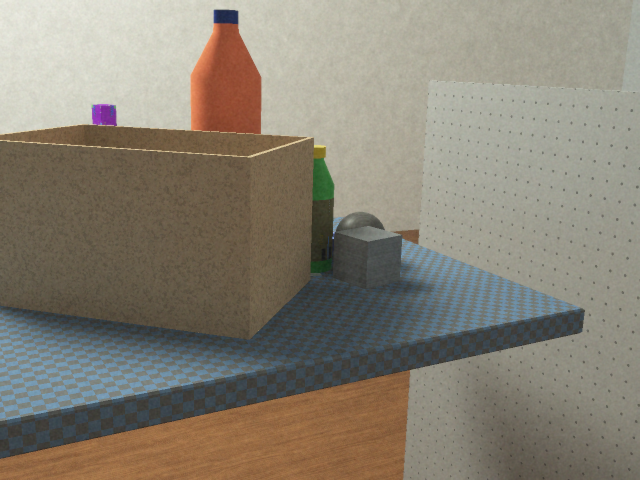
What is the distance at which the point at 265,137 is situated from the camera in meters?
0.816

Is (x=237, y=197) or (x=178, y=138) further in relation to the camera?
(x=178, y=138)

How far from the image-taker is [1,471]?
2019 mm

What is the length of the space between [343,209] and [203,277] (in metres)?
4.239

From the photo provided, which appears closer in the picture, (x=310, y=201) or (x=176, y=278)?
(x=176, y=278)

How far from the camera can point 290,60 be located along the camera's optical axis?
4.468 metres

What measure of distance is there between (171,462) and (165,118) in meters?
2.581

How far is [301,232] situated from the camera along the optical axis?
79.2cm

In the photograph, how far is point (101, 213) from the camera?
672 mm

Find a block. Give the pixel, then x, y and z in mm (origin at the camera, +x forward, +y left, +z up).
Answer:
(367, 257), at (810, -54, -20)

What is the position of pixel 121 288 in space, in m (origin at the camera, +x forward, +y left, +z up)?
(0.685, 0.192, -0.047)

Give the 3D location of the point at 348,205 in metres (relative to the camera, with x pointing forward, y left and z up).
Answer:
(4.891, -0.197, 0.238)

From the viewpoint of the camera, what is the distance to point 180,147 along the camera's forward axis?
0.848 metres

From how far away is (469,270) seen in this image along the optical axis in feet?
2.985

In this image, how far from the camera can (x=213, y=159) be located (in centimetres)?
62.8

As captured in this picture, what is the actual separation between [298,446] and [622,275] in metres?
1.477

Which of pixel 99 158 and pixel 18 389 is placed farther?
pixel 99 158

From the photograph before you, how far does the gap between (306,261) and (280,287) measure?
0.094 meters
